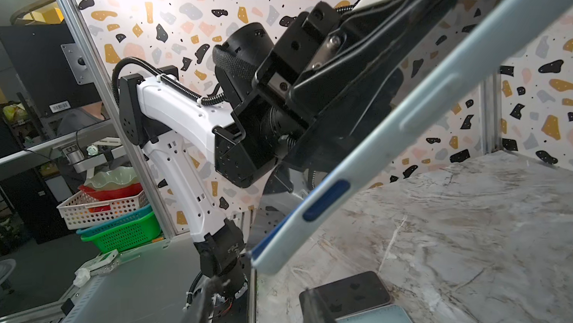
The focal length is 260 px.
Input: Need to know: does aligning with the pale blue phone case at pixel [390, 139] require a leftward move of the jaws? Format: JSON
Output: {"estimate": false}
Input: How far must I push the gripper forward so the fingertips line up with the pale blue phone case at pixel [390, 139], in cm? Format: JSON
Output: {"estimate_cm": 1.0}
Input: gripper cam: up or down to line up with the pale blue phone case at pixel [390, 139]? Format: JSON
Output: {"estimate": "up"}
